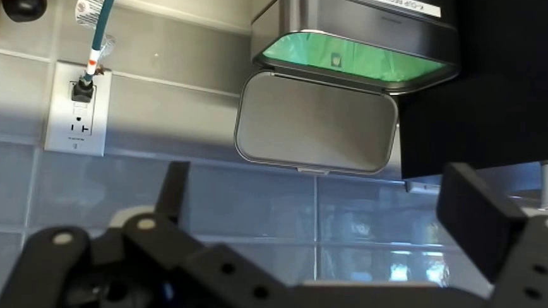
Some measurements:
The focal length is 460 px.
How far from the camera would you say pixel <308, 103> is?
~0.597 m.
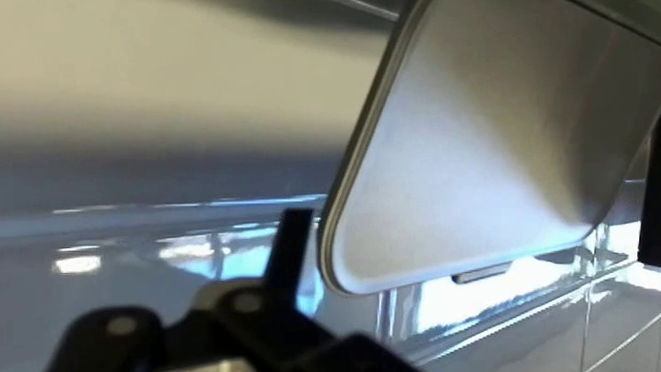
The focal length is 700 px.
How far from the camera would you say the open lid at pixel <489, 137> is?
~0.239 m.
